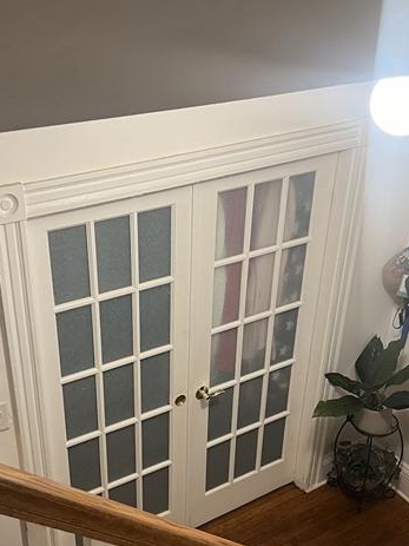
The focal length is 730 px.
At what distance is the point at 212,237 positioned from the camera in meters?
2.87

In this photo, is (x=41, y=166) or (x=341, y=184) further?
(x=341, y=184)

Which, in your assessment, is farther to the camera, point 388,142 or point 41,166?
point 388,142

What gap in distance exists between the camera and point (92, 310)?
267 cm

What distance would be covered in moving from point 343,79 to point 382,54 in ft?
0.68

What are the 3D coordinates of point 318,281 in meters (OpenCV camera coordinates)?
(0.51, 0.04, 3.30)

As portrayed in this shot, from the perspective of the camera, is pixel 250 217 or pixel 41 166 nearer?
pixel 41 166

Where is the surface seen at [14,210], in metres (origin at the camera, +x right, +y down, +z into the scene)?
(-0.59, -0.19, 2.24)

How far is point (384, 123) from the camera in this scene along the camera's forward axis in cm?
306

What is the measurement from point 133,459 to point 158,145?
1.37 m

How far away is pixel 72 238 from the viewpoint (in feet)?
8.26

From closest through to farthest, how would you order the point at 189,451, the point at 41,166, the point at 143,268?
the point at 41,166, the point at 143,268, the point at 189,451

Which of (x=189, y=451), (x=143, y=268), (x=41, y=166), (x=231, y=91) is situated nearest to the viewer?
(x=231, y=91)

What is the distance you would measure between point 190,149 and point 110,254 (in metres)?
0.47

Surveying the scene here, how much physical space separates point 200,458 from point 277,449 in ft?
1.75

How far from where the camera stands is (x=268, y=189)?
2961 millimetres

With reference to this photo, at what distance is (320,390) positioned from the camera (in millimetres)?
3553

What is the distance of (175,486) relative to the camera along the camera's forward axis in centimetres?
330

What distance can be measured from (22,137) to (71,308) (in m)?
0.67

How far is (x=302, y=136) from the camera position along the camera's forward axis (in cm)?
288

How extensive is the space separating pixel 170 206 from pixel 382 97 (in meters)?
0.99

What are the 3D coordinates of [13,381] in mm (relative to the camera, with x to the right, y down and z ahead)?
(-665, 377, 2484)

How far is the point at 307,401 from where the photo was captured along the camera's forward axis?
3.58 meters
